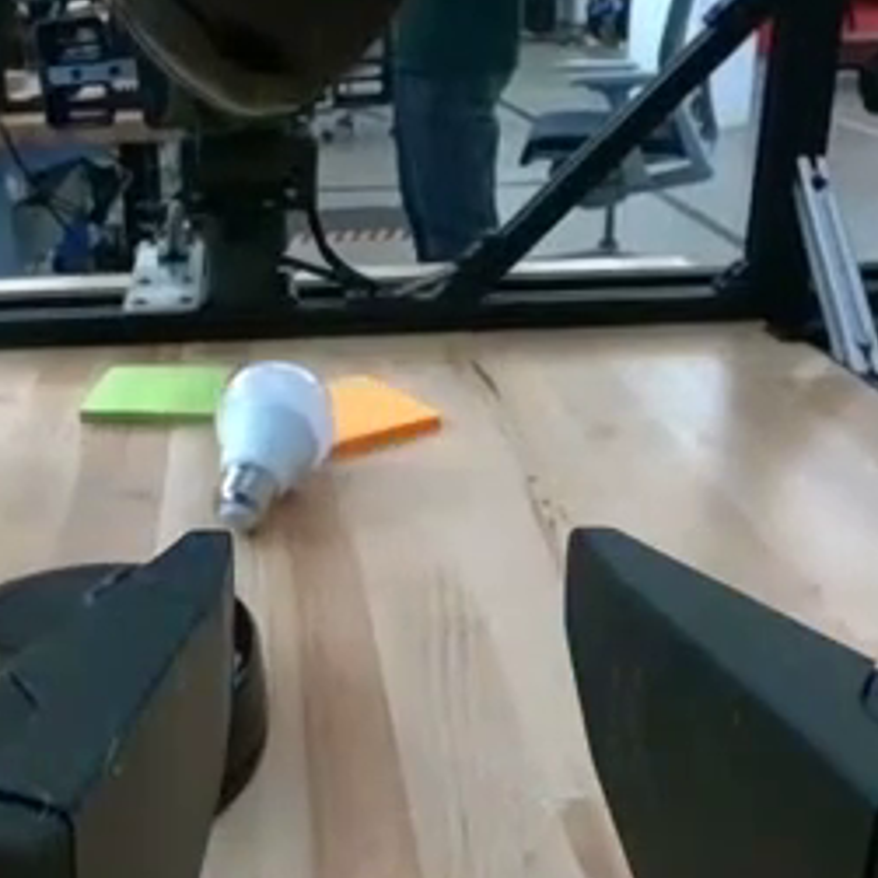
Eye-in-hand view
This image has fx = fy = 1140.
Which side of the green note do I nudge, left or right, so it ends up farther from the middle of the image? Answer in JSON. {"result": "right"}
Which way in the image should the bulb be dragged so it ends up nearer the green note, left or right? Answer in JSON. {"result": "left"}
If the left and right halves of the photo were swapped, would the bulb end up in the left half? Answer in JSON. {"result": "no"}
